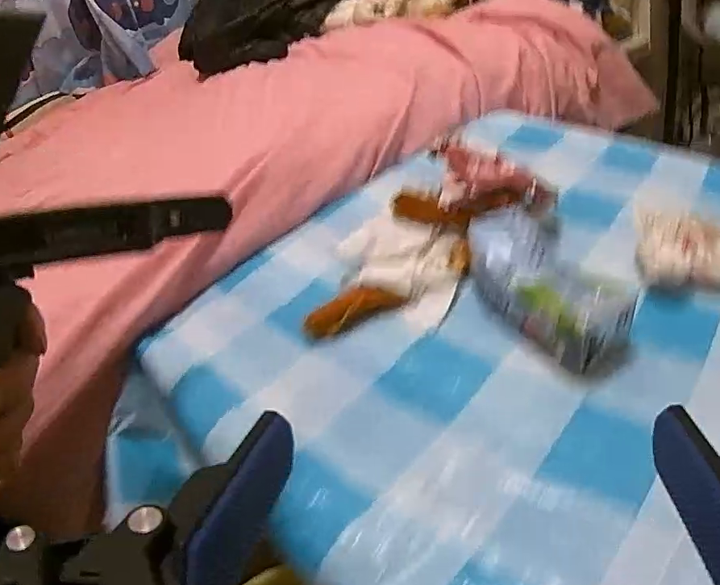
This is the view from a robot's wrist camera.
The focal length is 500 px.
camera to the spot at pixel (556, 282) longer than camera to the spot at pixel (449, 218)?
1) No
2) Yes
1)

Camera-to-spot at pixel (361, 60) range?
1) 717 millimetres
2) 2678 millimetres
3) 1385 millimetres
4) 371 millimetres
1)

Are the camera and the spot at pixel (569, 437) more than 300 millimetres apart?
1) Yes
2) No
2)

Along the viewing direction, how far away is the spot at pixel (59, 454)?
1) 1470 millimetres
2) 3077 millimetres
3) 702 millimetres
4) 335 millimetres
4)

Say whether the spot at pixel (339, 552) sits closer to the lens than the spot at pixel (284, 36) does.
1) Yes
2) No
1)

